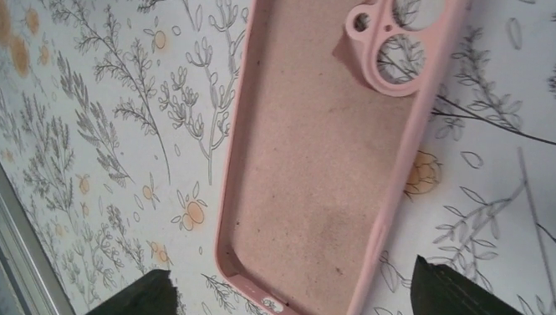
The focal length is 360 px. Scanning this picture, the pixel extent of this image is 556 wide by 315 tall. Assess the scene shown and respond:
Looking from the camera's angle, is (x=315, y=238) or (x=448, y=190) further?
(x=315, y=238)

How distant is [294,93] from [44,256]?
30.9cm

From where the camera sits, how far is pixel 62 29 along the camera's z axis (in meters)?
0.247

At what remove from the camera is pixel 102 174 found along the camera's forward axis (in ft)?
0.812

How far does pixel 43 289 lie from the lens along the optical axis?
33.9 cm

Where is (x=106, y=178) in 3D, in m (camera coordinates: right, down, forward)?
(-0.115, 0.014, 0.246)

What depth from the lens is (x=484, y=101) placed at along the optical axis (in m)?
0.108

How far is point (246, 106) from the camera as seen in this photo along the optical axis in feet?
0.511

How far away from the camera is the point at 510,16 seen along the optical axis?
10.1 cm

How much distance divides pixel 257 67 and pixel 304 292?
10.2 cm

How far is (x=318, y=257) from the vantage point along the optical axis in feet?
0.506

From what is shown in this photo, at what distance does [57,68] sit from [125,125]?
0.085 m

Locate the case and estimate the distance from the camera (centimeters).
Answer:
[313,149], 14.6 centimeters

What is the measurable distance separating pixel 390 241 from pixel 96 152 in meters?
0.203

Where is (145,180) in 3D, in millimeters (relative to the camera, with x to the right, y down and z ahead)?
(-80, 14, 220)

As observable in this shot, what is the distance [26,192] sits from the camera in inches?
13.02

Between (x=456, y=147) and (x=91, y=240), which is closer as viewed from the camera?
(x=456, y=147)

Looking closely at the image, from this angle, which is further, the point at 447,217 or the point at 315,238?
the point at 315,238
